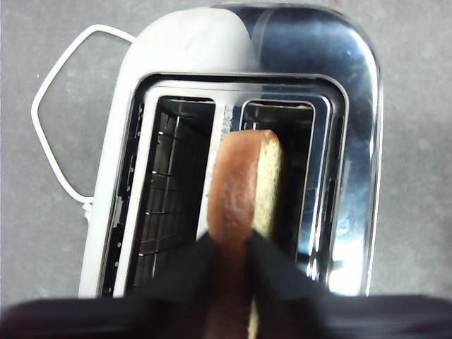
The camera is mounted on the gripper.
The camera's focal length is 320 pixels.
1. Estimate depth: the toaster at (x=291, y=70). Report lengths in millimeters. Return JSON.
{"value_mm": 166}
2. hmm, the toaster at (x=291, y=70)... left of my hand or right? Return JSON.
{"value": "right"}
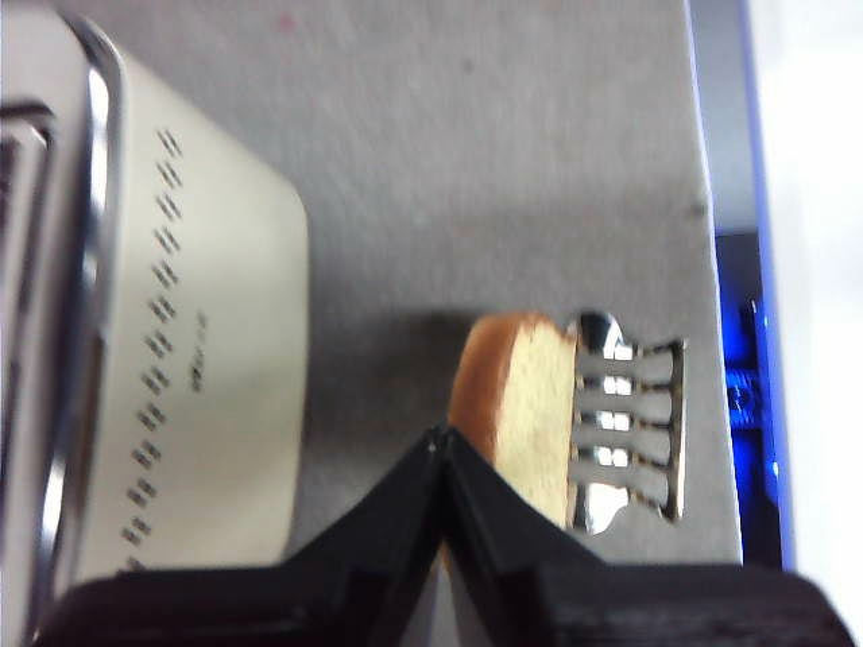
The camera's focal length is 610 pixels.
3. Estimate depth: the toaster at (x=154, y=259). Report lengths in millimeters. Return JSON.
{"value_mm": 226}
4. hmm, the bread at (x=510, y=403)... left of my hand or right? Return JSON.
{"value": "right"}
